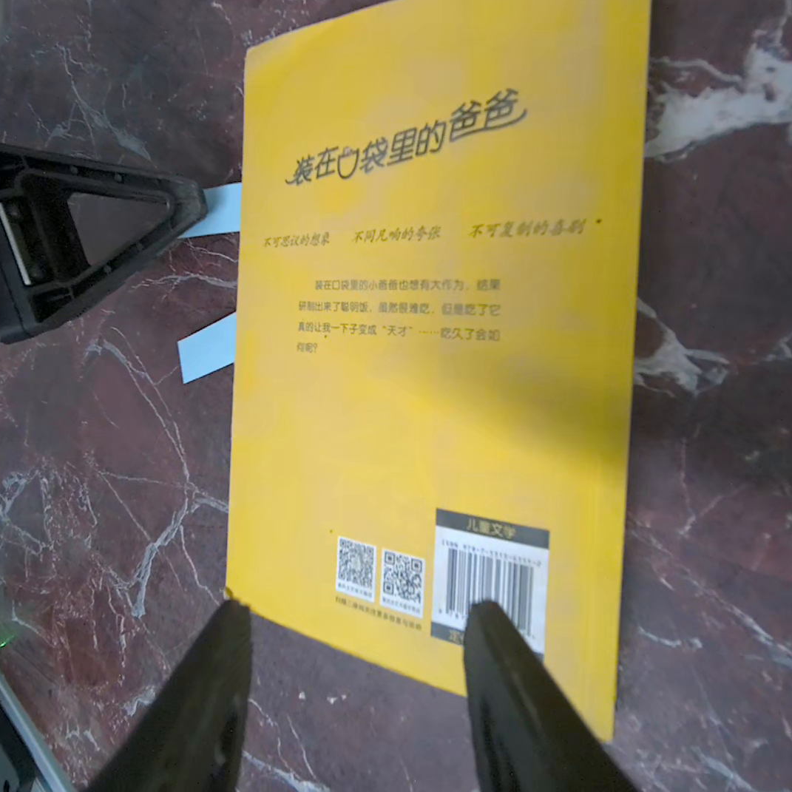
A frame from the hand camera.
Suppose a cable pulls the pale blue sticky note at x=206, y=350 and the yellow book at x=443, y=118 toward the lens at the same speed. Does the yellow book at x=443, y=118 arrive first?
yes
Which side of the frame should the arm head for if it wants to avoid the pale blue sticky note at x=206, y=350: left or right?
right
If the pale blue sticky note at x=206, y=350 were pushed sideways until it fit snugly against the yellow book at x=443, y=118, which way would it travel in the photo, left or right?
right
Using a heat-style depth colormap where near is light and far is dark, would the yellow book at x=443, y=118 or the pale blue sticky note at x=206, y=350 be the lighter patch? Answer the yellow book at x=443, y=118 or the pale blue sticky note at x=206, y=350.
the yellow book
